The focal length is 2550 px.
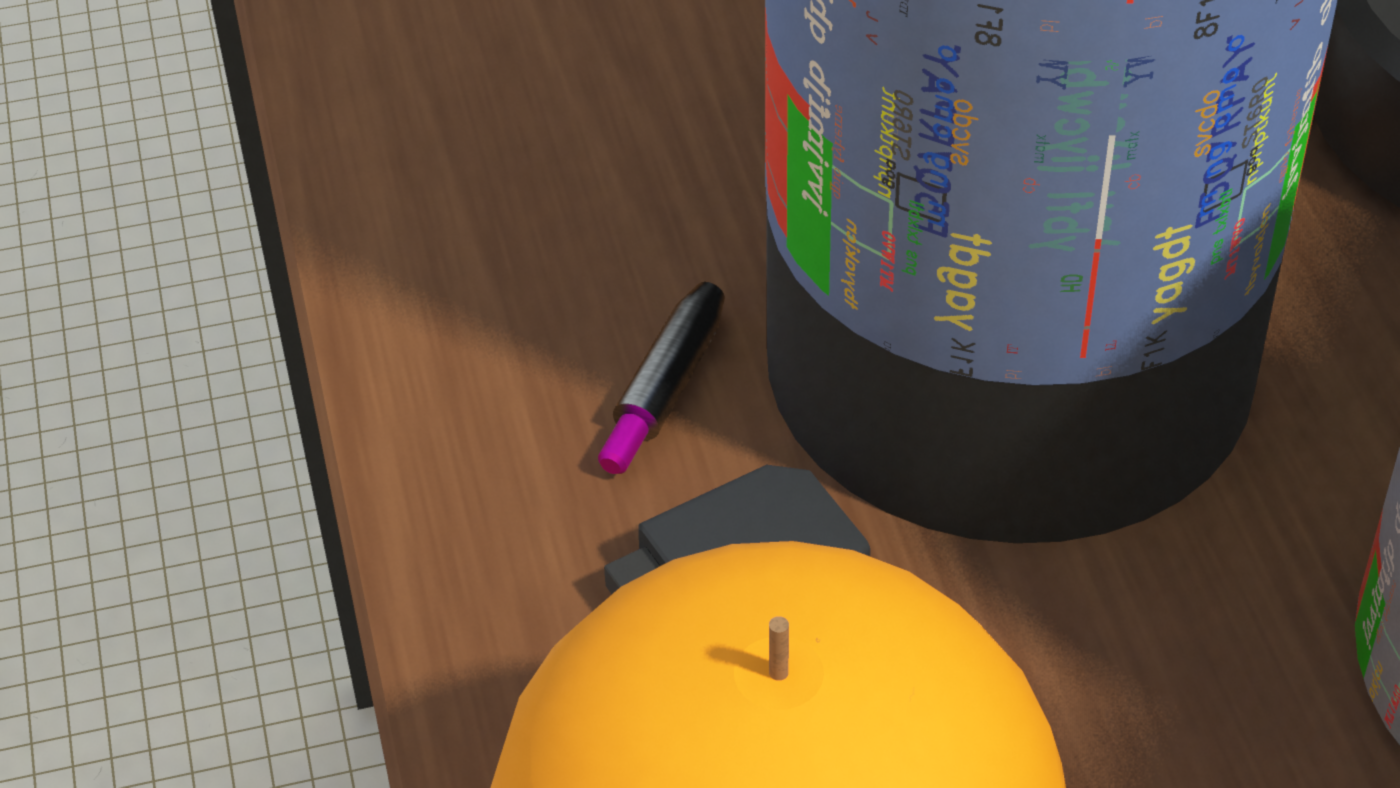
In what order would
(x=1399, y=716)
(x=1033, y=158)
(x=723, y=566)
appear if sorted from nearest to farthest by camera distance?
(x=723, y=566)
(x=1033, y=158)
(x=1399, y=716)

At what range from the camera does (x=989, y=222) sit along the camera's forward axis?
0.378 meters

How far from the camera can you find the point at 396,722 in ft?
1.345

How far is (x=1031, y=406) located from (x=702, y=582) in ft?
0.288

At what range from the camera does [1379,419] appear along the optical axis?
0.449m

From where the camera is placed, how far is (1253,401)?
0.452 meters

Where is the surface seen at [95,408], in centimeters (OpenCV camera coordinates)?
(-39.0, 0.9, 164.3)

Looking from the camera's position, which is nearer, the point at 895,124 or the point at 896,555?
the point at 895,124

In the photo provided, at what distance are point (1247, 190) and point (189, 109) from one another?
5.020ft

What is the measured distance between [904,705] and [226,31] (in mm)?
839

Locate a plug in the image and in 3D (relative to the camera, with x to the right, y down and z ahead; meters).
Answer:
(663,375), at (-0.006, -0.003, 0.448)

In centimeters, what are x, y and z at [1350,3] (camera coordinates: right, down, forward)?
(12.1, -7.3, 47.5)

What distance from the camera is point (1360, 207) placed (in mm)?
485

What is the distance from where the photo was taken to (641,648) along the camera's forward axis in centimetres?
33.2

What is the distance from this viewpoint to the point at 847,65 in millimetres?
372

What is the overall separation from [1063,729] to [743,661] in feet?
0.322

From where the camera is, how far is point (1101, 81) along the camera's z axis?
35.6cm

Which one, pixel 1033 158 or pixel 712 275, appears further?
pixel 712 275
